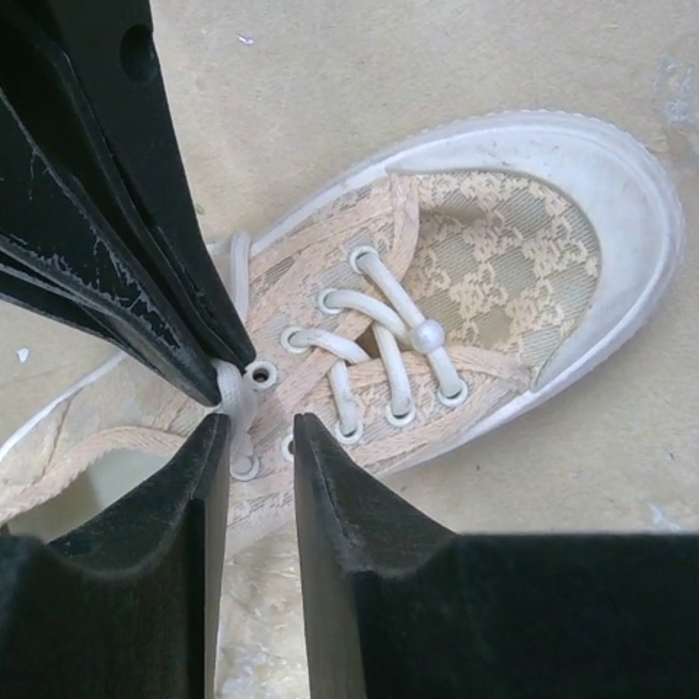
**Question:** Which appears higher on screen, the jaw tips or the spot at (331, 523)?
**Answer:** the jaw tips

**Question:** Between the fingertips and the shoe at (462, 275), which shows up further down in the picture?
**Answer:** the fingertips

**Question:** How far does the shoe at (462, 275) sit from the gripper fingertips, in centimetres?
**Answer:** 8.7

